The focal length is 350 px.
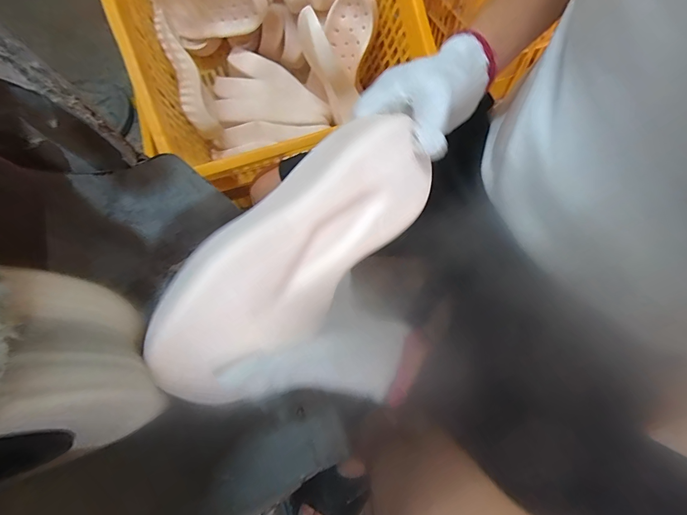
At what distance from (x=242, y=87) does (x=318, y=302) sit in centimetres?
71.3

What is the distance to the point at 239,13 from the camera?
2.387ft

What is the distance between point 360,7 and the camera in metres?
0.684

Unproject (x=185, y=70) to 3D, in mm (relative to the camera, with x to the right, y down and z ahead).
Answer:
(-330, -390, 737)

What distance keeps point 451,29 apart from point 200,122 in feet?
1.866

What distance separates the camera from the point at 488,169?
388 millimetres

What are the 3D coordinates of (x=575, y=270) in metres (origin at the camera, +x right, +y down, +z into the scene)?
(0.193, 0.011, 0.293)

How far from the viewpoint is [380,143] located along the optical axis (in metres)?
0.266

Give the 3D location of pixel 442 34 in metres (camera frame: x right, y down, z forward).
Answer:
(0.222, -0.499, 0.788)

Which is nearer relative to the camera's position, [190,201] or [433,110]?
[433,110]

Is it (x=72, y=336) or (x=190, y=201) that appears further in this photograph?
(x=190, y=201)

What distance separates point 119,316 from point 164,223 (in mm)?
357

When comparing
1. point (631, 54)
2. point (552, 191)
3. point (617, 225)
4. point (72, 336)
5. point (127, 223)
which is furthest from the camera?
point (127, 223)

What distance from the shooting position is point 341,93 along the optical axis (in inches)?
29.37

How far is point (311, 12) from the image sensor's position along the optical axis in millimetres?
663

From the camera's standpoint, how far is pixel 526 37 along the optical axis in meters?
0.345

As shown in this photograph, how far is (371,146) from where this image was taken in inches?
10.31

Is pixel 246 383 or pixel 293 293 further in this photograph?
pixel 293 293

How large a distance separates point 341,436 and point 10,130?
20.77 inches

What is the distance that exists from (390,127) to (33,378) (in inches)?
10.32

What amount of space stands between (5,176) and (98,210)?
0.239m

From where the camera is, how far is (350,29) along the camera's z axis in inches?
28.56

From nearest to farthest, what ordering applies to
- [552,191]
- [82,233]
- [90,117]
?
1. [552,191]
2. [90,117]
3. [82,233]
